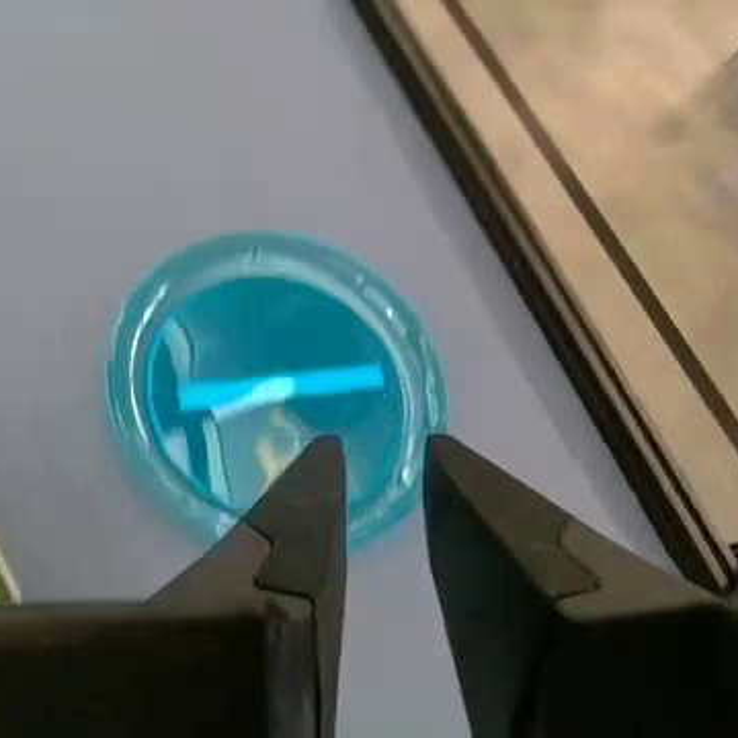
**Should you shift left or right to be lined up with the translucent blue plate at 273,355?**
That's left.

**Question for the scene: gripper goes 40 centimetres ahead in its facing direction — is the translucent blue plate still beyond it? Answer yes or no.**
No

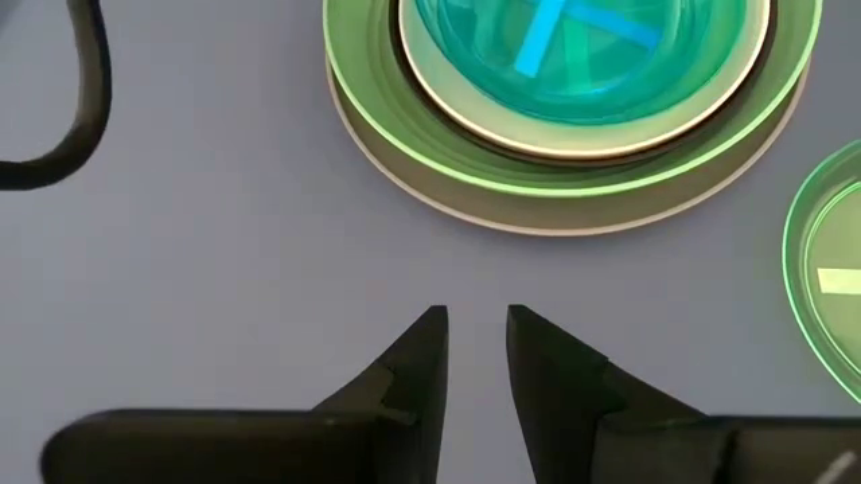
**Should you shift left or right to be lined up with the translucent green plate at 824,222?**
That's right.

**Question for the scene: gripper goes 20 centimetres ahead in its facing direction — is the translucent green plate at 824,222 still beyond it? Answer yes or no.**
No

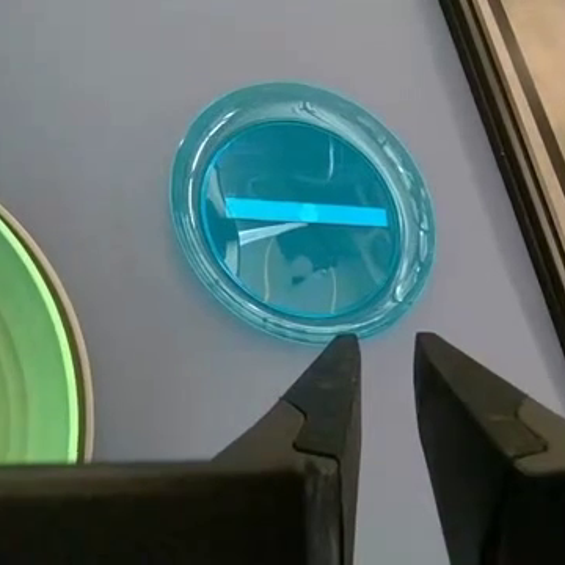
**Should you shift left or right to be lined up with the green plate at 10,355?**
That's left.

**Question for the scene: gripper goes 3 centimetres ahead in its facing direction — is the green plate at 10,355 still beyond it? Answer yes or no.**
Yes

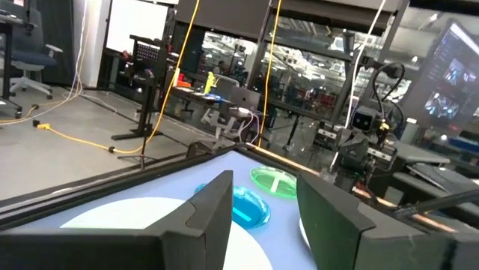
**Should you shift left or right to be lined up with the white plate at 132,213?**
That's left.

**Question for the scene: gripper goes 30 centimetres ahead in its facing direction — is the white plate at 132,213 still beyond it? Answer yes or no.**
No

